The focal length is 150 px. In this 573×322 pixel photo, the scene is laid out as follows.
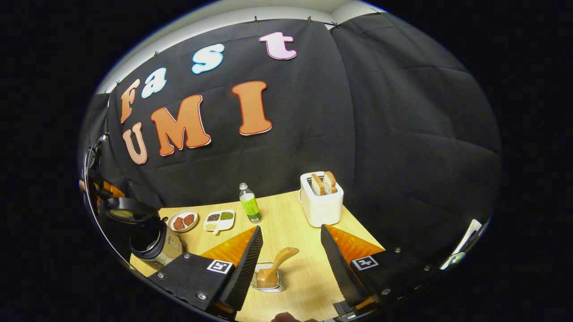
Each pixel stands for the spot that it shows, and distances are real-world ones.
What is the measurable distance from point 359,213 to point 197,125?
1169mm

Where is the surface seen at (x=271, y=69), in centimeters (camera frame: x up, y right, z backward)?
(57.8, -8.6, -60.9)

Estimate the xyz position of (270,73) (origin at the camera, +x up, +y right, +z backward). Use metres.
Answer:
(0.547, -0.093, -0.616)

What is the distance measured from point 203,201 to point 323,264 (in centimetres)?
78.6

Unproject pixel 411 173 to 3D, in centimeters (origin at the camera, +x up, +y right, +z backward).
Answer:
(-4.8, 59.4, -49.9)

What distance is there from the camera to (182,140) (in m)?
0.62

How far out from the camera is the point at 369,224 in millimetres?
772

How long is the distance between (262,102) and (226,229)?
70.3cm

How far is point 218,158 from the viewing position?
70.9 cm

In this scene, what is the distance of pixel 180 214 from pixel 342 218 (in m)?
0.87

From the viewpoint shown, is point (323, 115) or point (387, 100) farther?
point (323, 115)

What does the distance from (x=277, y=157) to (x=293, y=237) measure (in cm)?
47.0

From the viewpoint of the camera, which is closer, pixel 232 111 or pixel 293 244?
pixel 293 244

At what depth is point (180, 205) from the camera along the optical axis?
719 millimetres

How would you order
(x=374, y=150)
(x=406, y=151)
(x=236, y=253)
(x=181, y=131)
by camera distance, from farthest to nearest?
(x=374, y=150) > (x=181, y=131) > (x=406, y=151) > (x=236, y=253)

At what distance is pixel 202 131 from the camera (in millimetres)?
638

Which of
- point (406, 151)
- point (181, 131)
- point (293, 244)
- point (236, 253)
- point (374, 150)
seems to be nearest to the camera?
point (236, 253)

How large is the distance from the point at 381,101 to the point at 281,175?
73.6cm

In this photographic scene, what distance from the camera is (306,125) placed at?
0.75 meters

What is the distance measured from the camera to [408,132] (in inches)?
18.84

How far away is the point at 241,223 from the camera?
57.4 cm

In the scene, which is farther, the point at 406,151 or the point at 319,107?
the point at 319,107

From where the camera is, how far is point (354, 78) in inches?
26.05
